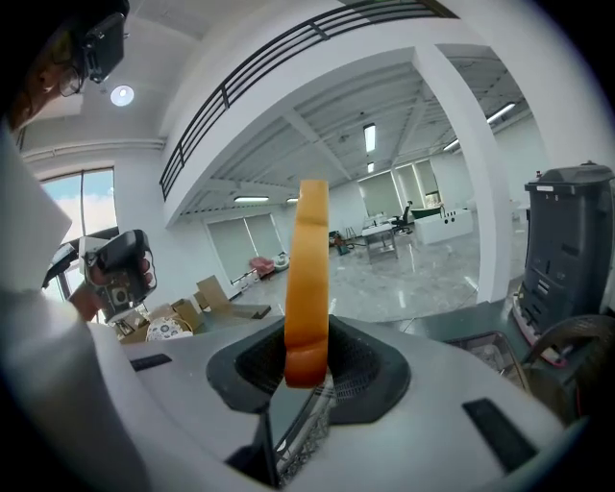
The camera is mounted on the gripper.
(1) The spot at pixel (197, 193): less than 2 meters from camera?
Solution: No
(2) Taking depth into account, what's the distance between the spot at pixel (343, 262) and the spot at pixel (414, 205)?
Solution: 4.04 meters
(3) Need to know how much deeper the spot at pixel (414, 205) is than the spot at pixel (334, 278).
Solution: 1.64 meters
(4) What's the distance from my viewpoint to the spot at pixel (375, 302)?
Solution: 2.14 meters
